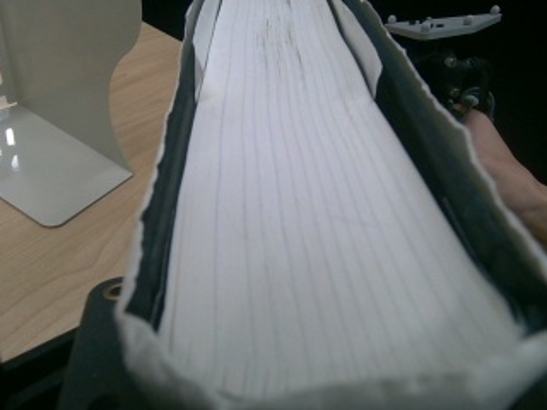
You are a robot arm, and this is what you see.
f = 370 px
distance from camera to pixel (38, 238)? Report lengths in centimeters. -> 25.0 cm.
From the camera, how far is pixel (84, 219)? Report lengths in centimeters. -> 27.3 cm.
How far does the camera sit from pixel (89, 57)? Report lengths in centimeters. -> 26.3 cm.
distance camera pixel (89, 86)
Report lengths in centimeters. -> 27.9 cm.
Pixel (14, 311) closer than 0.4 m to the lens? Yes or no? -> Yes.
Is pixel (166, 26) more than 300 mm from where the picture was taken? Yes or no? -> Yes.
